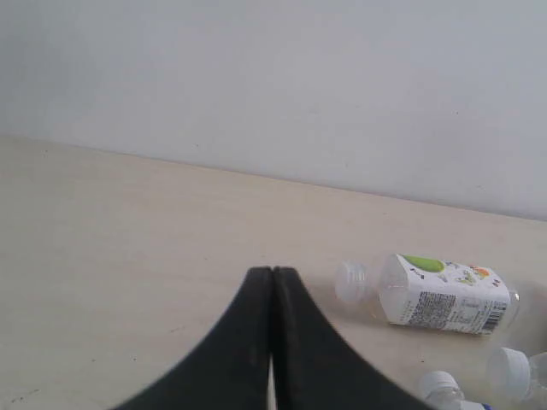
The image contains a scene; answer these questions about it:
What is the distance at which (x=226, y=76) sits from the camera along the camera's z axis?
62.8 cm

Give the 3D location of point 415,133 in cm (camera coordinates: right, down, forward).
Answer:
(23.7, -8.6, 69.8)

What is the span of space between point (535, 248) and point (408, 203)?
0.658 feet

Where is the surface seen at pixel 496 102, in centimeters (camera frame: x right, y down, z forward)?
(35.9, -13.3, 68.0)

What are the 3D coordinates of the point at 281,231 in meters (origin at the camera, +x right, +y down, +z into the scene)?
(0.013, 0.060, 0.561)

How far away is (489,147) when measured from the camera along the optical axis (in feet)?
2.362

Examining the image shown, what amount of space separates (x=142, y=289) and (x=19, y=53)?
0.406 metres

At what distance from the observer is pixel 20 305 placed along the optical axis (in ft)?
1.201

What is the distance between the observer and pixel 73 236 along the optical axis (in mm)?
463

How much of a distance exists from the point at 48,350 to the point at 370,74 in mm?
539

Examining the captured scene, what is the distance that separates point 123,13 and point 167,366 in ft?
1.518

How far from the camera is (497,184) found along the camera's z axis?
29.89 inches

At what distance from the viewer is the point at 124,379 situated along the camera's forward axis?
0.324 metres

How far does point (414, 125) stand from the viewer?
68.9 centimetres

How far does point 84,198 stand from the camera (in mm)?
534

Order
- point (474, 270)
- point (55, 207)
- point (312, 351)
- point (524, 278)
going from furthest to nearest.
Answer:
1. point (524, 278)
2. point (55, 207)
3. point (474, 270)
4. point (312, 351)

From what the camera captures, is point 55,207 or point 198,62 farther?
point 198,62

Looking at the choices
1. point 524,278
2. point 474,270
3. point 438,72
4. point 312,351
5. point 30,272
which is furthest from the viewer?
point 438,72

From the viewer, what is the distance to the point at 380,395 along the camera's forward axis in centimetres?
6.2

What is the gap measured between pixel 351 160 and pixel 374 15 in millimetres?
228

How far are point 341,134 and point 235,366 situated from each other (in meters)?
0.640

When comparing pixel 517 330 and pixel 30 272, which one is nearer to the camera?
pixel 30 272

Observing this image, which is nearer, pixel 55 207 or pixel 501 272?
pixel 55 207
